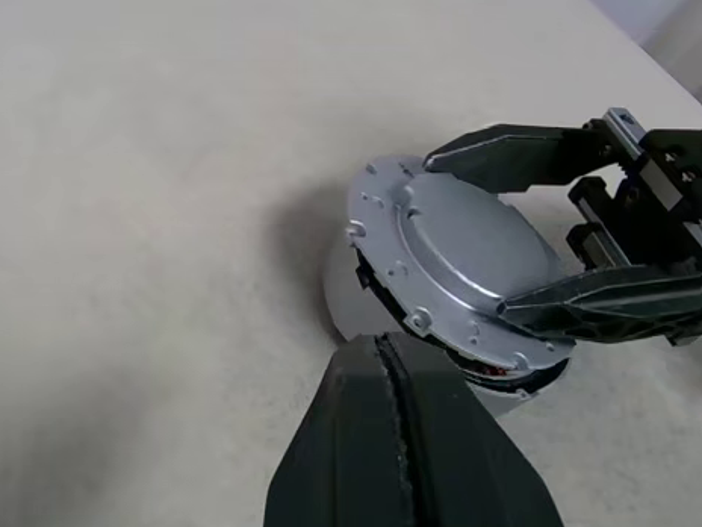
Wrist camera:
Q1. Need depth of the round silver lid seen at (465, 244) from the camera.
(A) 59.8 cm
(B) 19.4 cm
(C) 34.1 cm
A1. B

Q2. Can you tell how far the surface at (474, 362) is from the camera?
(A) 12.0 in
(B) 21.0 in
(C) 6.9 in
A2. C

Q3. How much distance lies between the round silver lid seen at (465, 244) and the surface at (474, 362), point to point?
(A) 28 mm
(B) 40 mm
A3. B

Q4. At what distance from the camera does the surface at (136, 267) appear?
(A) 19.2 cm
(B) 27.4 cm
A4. A

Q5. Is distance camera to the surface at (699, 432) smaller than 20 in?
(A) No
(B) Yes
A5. B

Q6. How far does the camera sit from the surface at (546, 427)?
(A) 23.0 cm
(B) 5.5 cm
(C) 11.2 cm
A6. A

